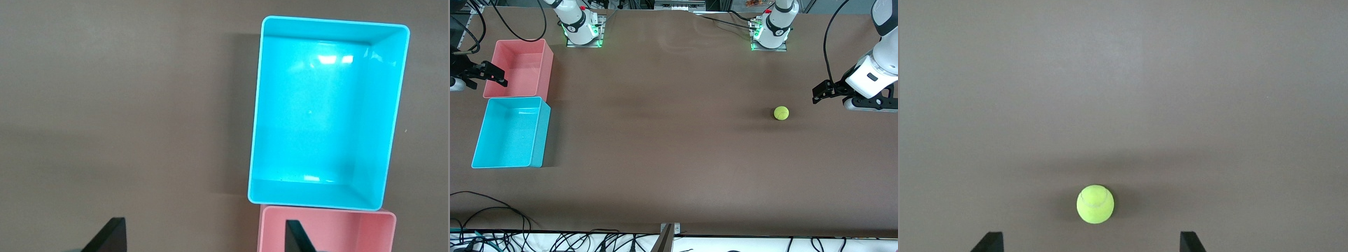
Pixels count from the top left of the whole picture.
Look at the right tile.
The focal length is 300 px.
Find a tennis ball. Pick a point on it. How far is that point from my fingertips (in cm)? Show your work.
Where the fingertips would meet: pixel (1092, 237), depth ≈ 16.4 cm
Tennis ball: pixel (1095, 203), depth ≈ 49.5 cm
Forward = object depth - fingertip depth = 49.5 - 16.4 = 33.1 cm
Right of the fingertips ≈ -1.7 cm
Down from the fingertips ≈ 6.8 cm
Straight-line distance = sqrt(forward^2 + right^2 + down^2) = sqrt(33.1^2 + (-1.7)^2 + 6.8^2) = 33.8 cm
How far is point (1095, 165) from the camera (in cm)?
55.1
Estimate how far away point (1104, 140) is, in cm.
54.6
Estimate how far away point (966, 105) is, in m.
0.542
